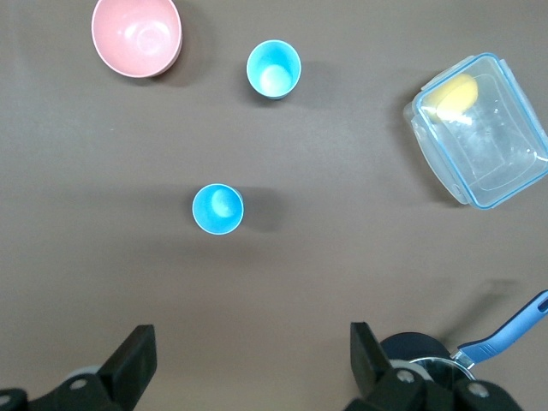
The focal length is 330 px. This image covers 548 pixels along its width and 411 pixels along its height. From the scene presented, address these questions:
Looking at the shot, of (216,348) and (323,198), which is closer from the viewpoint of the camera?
(323,198)

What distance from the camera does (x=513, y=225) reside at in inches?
22.10

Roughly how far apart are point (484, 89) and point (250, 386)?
0.64 meters

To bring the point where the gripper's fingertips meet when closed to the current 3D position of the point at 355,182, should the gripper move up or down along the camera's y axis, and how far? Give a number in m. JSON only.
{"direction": "up", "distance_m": 0.100}

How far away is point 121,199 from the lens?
0.58m

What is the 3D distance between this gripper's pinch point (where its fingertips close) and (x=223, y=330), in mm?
481

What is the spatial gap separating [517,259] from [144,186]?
0.66m

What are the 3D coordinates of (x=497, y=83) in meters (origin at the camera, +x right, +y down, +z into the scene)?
(0.329, -0.183, 0.487)

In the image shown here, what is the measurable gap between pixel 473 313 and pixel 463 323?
0.077 feet

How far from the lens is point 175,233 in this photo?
22.95 inches

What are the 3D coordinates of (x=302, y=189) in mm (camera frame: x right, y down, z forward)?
(45, -29, 564)

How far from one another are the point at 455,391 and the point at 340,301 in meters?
0.51

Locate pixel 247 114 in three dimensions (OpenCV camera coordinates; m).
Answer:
(-0.047, -0.154, 0.550)

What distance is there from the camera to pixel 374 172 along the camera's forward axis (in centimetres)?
55.7

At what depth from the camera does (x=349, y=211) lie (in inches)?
22.33

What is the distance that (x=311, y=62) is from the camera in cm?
53.5

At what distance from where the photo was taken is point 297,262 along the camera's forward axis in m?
0.58

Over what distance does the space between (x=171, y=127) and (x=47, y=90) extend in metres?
0.22

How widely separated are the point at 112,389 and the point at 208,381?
58.1 cm

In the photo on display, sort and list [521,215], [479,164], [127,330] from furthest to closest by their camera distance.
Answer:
[127,330], [521,215], [479,164]

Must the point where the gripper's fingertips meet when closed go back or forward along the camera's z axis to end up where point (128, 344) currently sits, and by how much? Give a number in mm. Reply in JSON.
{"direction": "back", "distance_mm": 35}

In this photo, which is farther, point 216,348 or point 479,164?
point 216,348

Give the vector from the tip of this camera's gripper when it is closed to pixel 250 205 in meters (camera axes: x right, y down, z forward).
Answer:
(-0.033, -0.063, 0.408)

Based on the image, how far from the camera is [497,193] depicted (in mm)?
491

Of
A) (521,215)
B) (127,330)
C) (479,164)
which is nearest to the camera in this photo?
(479,164)

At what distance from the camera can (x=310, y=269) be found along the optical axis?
0.58 meters
